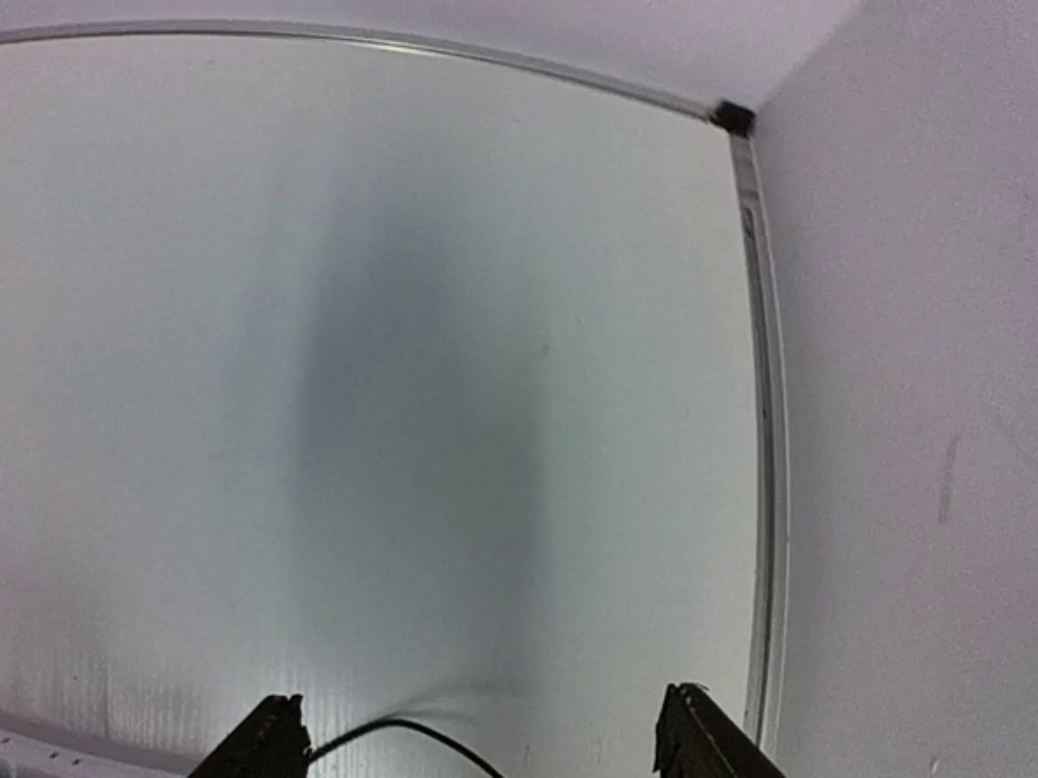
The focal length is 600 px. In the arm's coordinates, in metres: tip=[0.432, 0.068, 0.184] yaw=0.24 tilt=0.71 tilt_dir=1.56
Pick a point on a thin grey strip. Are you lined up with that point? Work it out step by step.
Thin grey strip: at (758, 440)
Where the gripper would land if lowered vertically: (396, 617)
Error right in the picture ≈ 0.214 m
Error up in the picture ≈ 0.090 m
Picture right, in the arm's axes = (cos(yaw), sin(yaw)) = (cos(0.24), sin(0.24)) = (0.971, 0.238)
Picture up, in the arm's axes = (-sin(yaw), cos(yaw)) = (-0.238, 0.971)
Move = error right × picture right + error up × picture up = 0.214 × (0.971, 0.238) + 0.090 × (-0.238, 0.971) = (0.186, 0.138) m
Goal = tip + move = (0.432, 0.068) + (0.186, 0.138) = (0.618, 0.206) m
Distance to move = √(0.186² + 0.138²) = 0.232 m
Lined up (within 0.02 m)? 0.232 ≥ 0.02, so no
